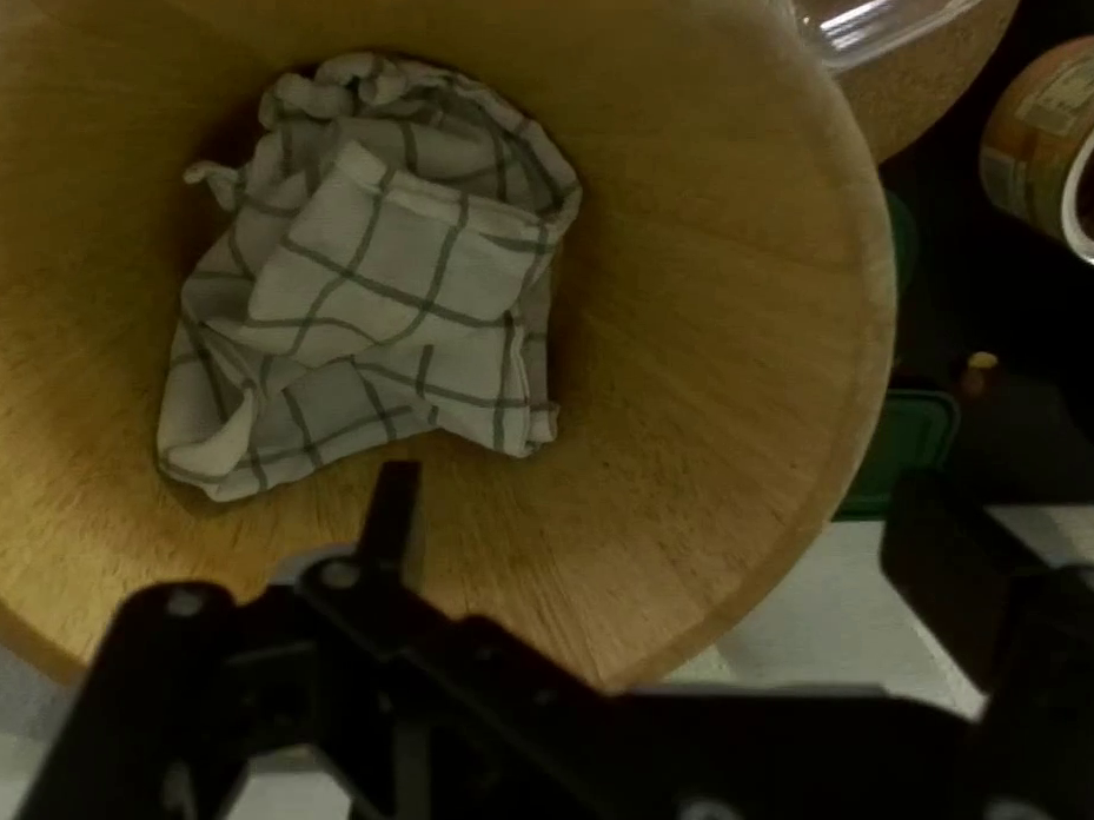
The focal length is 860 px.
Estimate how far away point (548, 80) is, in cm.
31.2
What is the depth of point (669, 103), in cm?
26.8
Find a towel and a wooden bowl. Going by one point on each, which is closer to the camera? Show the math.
Towel: pixel (365, 299), depth ≈ 33.7 cm
Wooden bowl: pixel (25, 229), depth ≈ 26.4 cm
Compare the depths: 26.4 < 33.7
Closer to the camera: wooden bowl
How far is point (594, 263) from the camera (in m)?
0.377
